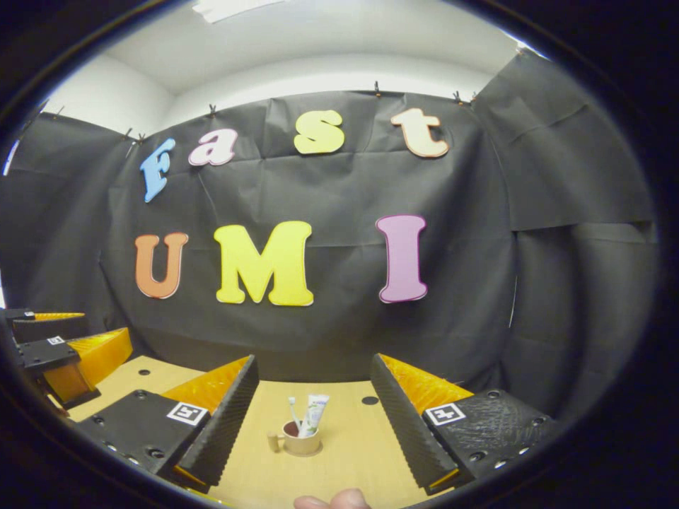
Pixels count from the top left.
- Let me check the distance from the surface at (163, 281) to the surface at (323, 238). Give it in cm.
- 65.4 cm.
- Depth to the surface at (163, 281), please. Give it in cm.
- 68.0 cm.
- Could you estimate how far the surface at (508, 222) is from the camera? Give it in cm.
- 67.8 cm.
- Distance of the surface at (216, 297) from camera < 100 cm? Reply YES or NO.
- YES.
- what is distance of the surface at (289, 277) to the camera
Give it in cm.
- 68.9 cm.
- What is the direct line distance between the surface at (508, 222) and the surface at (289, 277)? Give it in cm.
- 83.3 cm.
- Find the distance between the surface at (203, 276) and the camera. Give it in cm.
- 69.0 cm.
